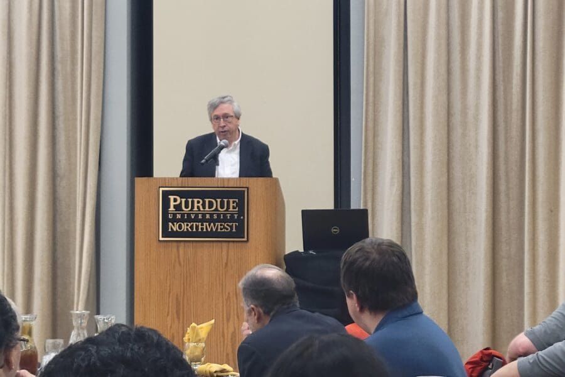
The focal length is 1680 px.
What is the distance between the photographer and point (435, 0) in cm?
1030

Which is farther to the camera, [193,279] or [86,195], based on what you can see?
[86,195]

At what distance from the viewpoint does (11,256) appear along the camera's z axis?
10869 millimetres

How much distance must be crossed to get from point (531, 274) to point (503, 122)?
3.18 ft

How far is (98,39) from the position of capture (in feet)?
35.6

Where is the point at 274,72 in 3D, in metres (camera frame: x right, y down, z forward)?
(-0.06, -0.77, 11.10)

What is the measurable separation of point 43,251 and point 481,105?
116 inches

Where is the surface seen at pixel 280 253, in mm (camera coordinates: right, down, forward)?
(-11, 318, 8208)

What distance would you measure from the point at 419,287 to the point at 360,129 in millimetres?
1174

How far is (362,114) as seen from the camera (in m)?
10.7

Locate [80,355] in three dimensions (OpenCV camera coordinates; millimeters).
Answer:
(-256, 211, 2125)

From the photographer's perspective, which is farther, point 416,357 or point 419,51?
point 419,51

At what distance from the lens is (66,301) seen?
1099 cm

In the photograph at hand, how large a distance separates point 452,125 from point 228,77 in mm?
1664

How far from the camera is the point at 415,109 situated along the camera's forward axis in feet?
33.8

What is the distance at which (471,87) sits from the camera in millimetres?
10283

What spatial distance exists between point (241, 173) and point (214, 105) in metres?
0.46

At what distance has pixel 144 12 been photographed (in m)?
11.4

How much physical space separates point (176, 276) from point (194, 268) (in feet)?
0.28

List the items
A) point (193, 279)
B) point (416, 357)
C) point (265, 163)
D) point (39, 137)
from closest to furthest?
1. point (416, 357)
2. point (193, 279)
3. point (265, 163)
4. point (39, 137)

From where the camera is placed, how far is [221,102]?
363 inches

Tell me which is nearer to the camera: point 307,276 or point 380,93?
point 307,276

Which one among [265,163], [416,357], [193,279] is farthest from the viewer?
[265,163]
